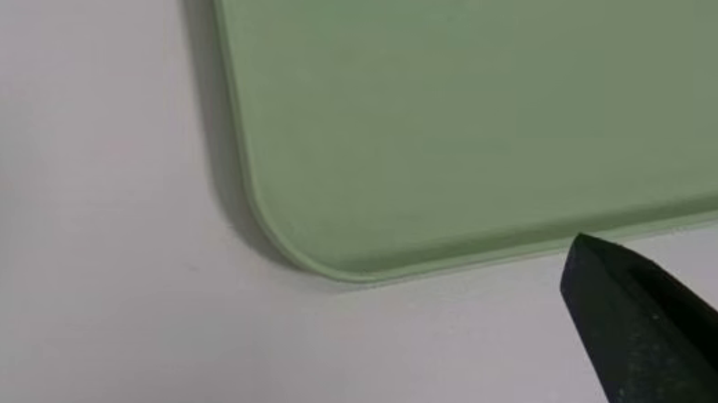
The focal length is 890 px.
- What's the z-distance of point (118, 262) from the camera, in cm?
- It's about 25.0 cm away.
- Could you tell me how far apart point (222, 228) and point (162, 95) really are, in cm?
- My estimate is 4.3 cm.
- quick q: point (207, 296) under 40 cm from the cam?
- yep
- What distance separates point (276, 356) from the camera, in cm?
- The camera is 26.7 cm from point (276, 356).
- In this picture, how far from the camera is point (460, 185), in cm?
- Looks like 29.6 cm.
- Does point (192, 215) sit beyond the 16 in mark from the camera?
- nope
